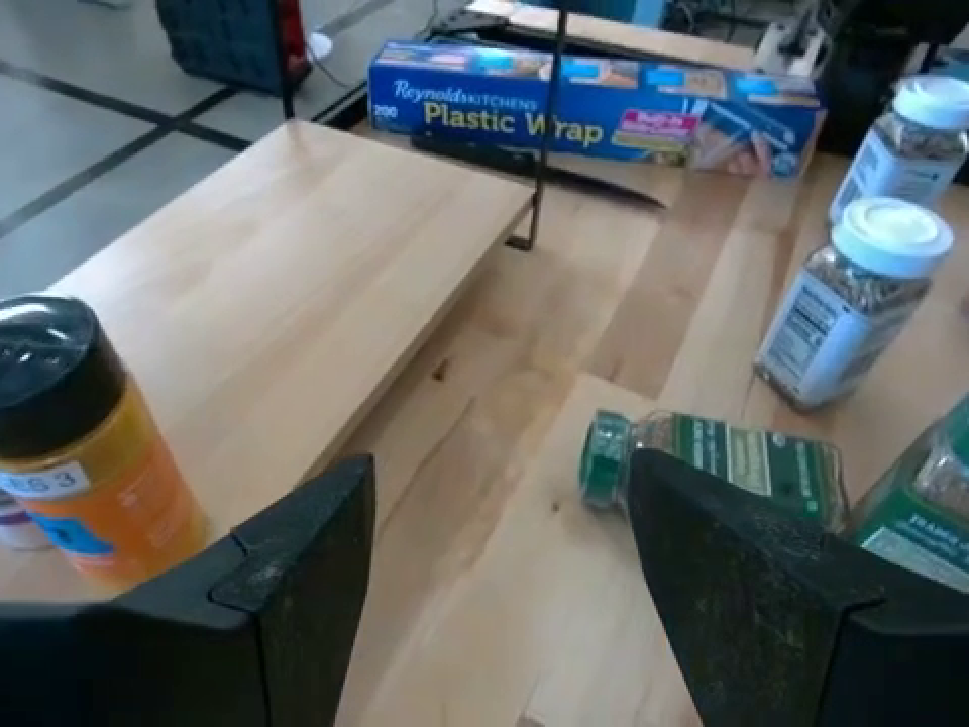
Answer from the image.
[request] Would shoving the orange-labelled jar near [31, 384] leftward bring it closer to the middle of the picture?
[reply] no
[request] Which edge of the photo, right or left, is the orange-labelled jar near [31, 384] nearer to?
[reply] left
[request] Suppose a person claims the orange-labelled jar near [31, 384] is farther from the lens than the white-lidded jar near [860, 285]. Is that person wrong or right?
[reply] wrong
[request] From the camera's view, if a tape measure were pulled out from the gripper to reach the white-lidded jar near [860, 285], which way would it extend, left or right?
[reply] right
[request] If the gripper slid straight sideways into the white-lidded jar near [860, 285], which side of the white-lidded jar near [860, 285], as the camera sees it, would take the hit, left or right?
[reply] left
